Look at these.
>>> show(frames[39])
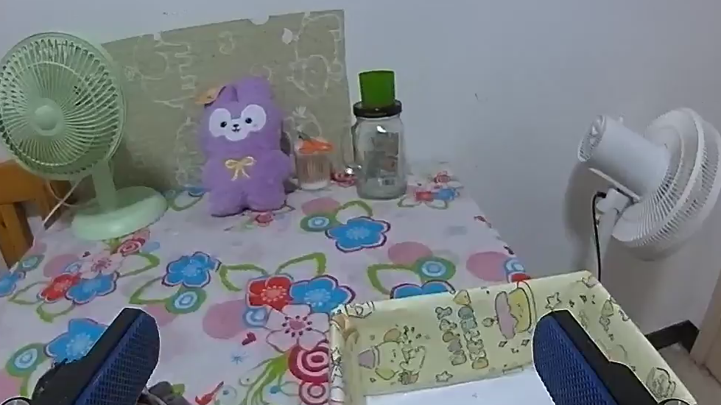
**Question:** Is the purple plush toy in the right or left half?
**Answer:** left

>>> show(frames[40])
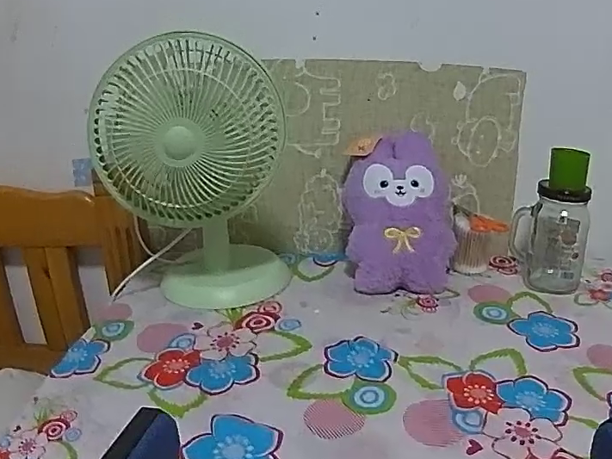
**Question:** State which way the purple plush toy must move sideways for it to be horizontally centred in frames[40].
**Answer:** left

